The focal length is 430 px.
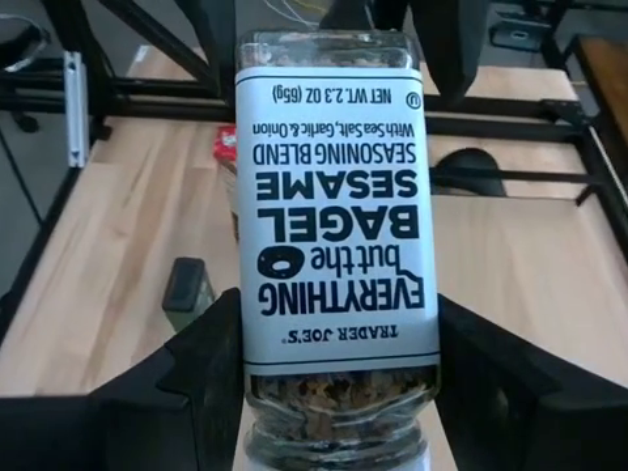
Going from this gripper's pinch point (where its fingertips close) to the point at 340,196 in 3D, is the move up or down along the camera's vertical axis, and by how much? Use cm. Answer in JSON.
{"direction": "up", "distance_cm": 2.7}

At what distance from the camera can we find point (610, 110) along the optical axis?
0.896 metres

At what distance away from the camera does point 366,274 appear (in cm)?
8.6

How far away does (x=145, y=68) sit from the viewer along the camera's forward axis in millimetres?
707

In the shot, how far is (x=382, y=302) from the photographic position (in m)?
0.086

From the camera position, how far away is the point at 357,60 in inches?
3.57

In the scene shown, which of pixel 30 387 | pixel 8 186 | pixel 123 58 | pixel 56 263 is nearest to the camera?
pixel 30 387

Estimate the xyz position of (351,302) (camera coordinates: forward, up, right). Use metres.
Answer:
(0.085, -0.013, 0.007)

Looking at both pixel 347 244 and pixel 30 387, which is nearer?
pixel 347 244

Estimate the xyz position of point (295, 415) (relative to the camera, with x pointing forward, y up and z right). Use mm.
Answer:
(83, -35, -4)

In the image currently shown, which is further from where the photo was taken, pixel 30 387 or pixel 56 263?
pixel 56 263

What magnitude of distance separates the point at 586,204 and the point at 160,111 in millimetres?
633

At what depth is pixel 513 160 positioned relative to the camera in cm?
63.9

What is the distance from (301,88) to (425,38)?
6.2cm

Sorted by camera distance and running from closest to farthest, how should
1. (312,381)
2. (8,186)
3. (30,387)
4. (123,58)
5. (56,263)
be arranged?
(312,381), (30,387), (56,263), (123,58), (8,186)

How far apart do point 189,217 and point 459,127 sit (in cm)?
42.6

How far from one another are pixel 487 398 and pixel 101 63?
674 millimetres

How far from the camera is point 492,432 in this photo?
0.232ft

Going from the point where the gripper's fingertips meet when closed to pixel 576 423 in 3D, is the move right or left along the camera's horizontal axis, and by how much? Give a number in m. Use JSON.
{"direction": "right", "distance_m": 0.027}

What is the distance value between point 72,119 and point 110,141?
0.059 m

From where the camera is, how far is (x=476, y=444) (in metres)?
0.075

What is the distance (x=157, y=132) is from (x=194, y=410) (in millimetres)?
638

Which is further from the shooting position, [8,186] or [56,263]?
[8,186]

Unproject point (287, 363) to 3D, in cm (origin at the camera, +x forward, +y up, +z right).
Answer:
(8.3, -2.5, -0.5)

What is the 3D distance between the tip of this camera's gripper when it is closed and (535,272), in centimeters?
30.1

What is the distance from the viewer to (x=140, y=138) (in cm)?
62.1

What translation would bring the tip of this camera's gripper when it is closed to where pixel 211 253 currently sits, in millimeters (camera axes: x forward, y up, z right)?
(406, -3, -132)
